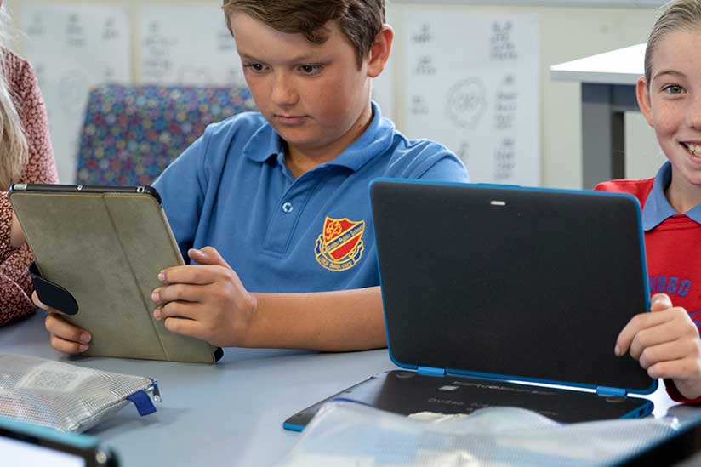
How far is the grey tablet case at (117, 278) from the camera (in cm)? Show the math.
Edge pixels: (11, 188), (219, 360)
Actual size ≈ 30.6 cm
Size in the image = √((219 − 11)² + (360 − 188)²) = 270 px
Focal length ≈ 2190 px
Depth = focal length × actual size / size in the image = 2190 × 30.6 / 270 = 248.2 cm
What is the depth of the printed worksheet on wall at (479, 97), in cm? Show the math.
Edge pixels: (473, 12), (474, 181)
Actual size ≈ 34.3 cm
Size in the image = √((474 − 473)² + (181 − 12)²) = 169 px
Depth = focal length × actual size / size in the image = 2190 × 34.3 / 169 = 444.5 cm
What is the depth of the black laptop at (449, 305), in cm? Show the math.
Edge pixels: (285, 422), (651, 412)
Actual size ≈ 38.2 cm
Size in the image = √((651 − 285)² + (422 − 412)²) = 366 px
Depth = focal length × actual size / size in the image = 2190 × 38.2 / 366 = 228.6 cm
